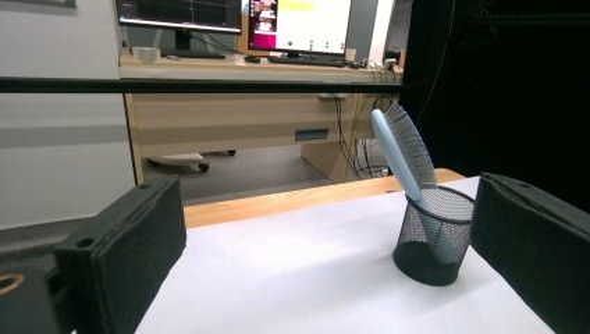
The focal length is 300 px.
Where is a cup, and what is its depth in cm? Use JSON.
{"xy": [433, 234], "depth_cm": 34.6}
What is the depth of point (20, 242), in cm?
123.4
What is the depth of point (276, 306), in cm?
32.2
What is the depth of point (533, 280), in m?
0.07
